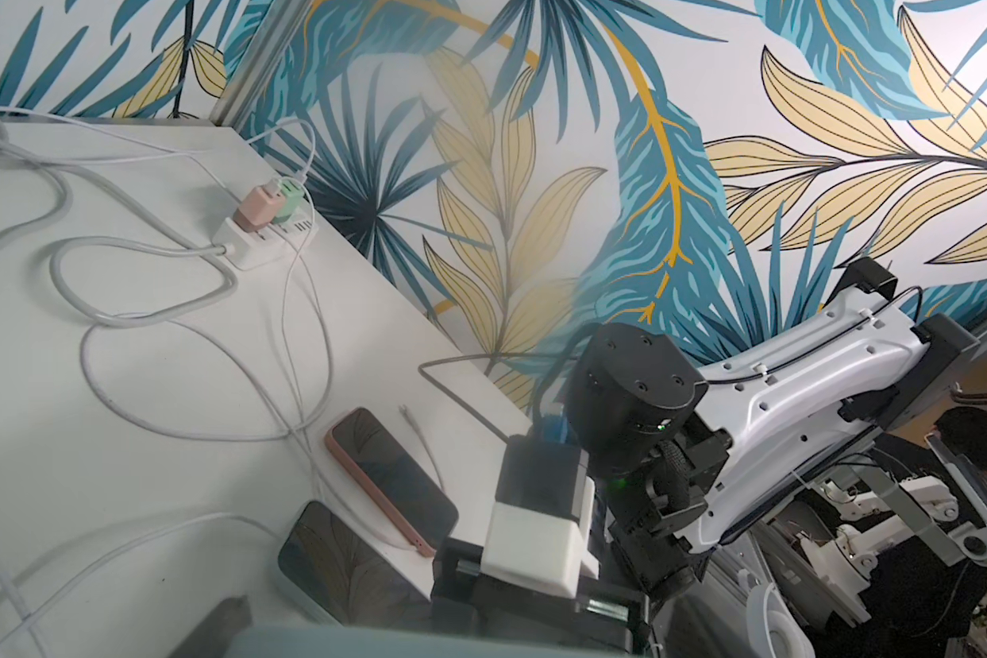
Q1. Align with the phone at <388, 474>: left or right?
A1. left

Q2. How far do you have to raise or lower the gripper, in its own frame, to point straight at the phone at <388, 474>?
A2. 0.279m down

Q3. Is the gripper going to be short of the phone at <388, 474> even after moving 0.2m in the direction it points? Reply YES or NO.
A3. YES

